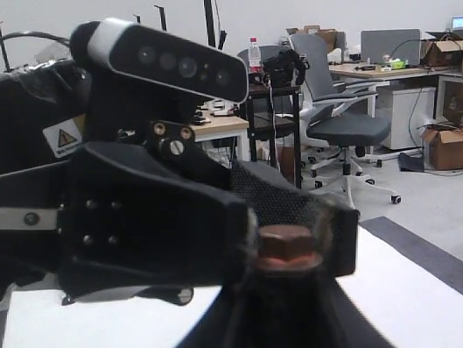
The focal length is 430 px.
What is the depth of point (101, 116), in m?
0.189
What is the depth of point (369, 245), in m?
0.764
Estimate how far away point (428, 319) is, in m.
0.567
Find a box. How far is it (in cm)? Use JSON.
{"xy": [448, 145], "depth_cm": 335.0}
